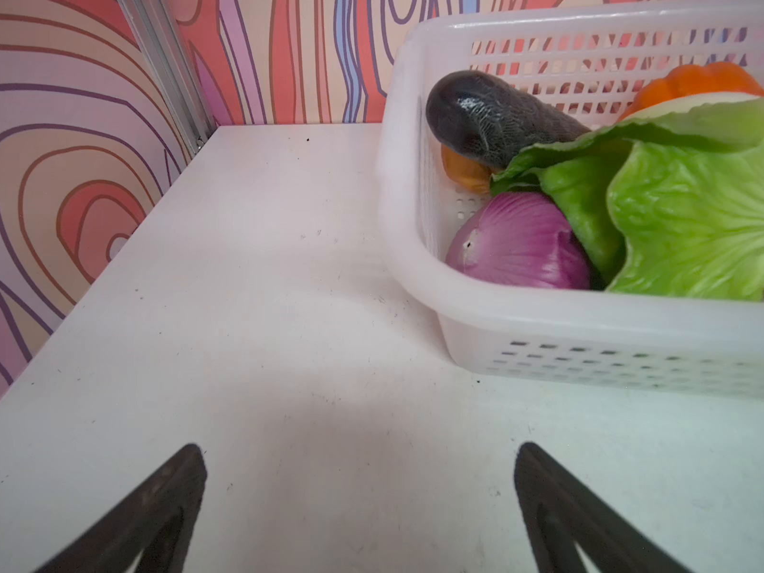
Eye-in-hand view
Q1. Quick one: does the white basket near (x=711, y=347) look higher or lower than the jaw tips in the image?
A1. higher

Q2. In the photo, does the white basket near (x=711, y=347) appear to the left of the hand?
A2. no

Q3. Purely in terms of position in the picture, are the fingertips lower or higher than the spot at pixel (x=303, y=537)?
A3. higher

